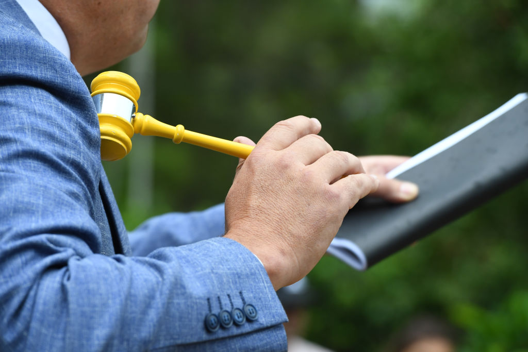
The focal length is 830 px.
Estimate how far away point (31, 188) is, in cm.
62.6
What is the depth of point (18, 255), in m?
0.612
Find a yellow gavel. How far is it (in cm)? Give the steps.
Location: (131, 121)
Endpoints: (93, 101), (244, 157)
Size in pixels = √((244 − 93)² + (157 − 101)²) = 161 px
True size ≈ 14.8 cm
Distance from the camera = focal length × true size / size in pixels = 830 × 14.8 / 161 = 76.3 cm
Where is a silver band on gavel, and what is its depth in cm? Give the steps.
Location: (114, 105)
Endpoints: (92, 98), (135, 112)
Size in pixels = √((135 − 92)² + (112 − 98)²) = 45 px
True size ≈ 4.1 cm
Distance from the camera = focal length × true size / size in pixels = 830 × 4.1 / 45 = 75.6 cm
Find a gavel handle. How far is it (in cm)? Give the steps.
Location: (188, 136)
Endpoints: (132, 122), (249, 152)
Size in pixels = √((249 − 132)² + (152 − 122)²) = 121 px
True size ≈ 11.7 cm
Distance from the camera = focal length × true size / size in pixels = 830 × 11.7 / 121 = 80.3 cm
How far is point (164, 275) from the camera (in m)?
0.644
